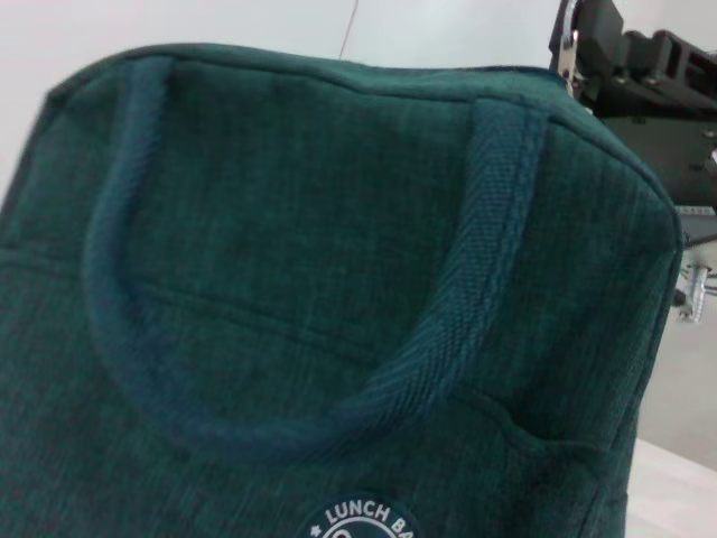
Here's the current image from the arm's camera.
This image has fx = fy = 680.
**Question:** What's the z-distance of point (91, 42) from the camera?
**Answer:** 46.6 cm.

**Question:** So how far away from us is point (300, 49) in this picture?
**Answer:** 63.9 cm.

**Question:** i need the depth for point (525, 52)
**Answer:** 106.1 cm.

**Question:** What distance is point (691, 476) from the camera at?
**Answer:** 67.2 cm.

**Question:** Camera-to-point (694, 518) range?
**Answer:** 61.9 cm.

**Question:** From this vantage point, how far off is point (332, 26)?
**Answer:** 66.5 cm.

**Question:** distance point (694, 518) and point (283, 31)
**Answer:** 57.2 cm.

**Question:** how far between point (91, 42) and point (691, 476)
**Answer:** 65.3 cm.

